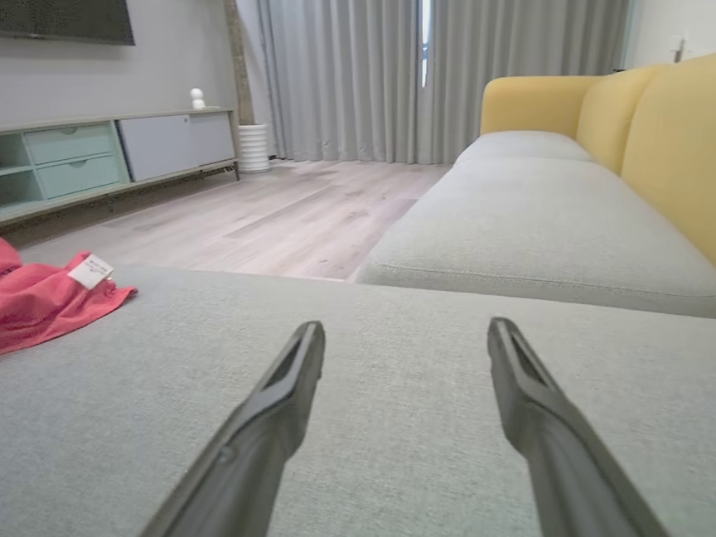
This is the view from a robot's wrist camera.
Input: Range to the spot at pixel <490, 437>?
(1) 0.33 m
(2) 0.16 m
(3) 0.49 m
(4) 0.23 m
Output: 4
Input: how far between the spot at pixel <490, 437> and the spot at pixel <350, 215>
(1) 8.63 m
(2) 0.95 m
(3) 4.14 m
(4) 1.99 m
Output: 4
Input: Has the spot at pixel <325, 113> got more than 3 m of space between it and the camera?
(1) Yes
(2) No
Output: 1
Input: which of the spot at pixel <350, 215> and the spot at pixel <363, 83> does the camera see from farther away
(1) the spot at pixel <350, 215>
(2) the spot at pixel <363, 83>
Output: 2
Input: The spot at pixel <224, 26> further away than the spot at pixel <626, 263>?
(1) Yes
(2) No
Output: 1
Input: How far does the spot at pixel <391, 55> lie from the point of view of this shot?
(1) 11.92 m
(2) 1.93 m
(3) 3.54 m
(4) 6.49 m
Output: 3
Input: Report the point-to-point distance between the spot at pixel <626, 263> and the spot at pixel <325, 113>.
(1) 3.70 m
(2) 1.98 m
Output: 1
Input: Please compute the straight-line distance between the spot at pixel <224, 26> and the spot at pixel <363, 83>.
(1) 1.16 m
(2) 2.39 m
(3) 0.27 m
(4) 0.56 m
Output: 1
